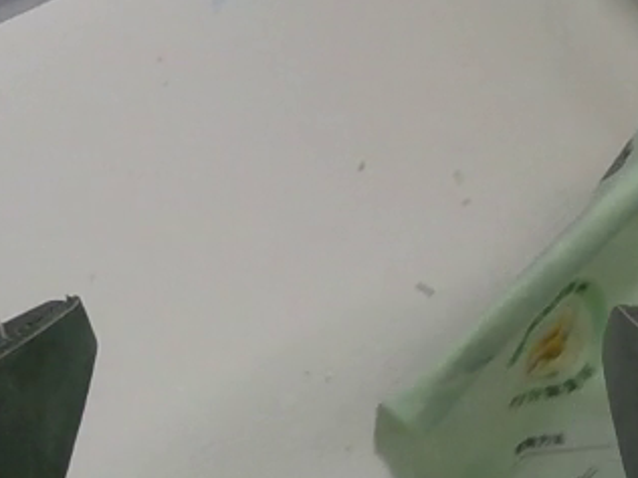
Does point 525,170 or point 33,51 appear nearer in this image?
point 525,170

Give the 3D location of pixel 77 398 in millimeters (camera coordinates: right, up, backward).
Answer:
(-39, -26, -148)

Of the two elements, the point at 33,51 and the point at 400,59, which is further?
the point at 33,51

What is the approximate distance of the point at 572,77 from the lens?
0.552m

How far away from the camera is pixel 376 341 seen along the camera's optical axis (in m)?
0.486

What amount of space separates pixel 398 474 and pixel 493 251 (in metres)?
0.261

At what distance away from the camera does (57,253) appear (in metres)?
0.549

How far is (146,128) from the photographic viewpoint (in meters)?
0.586

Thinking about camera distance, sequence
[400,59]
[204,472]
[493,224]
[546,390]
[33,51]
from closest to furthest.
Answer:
[546,390]
[204,472]
[493,224]
[400,59]
[33,51]

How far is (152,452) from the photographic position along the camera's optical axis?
476mm

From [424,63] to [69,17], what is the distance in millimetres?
266

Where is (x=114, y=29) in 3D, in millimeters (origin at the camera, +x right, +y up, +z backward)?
(-146, 151, -636)

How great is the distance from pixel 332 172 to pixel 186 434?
0.180m

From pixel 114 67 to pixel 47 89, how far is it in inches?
1.89

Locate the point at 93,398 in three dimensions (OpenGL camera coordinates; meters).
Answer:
(-0.124, -0.088, -0.497)

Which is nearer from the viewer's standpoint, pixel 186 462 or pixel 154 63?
pixel 186 462

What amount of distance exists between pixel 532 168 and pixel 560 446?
260mm

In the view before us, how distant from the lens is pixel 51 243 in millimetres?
553

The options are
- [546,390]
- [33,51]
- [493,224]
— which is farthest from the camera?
[33,51]

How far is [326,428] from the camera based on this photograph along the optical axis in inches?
18.39

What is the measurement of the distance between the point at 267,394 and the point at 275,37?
257mm

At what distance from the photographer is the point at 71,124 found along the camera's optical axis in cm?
59.7

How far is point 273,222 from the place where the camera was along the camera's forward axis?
535 millimetres
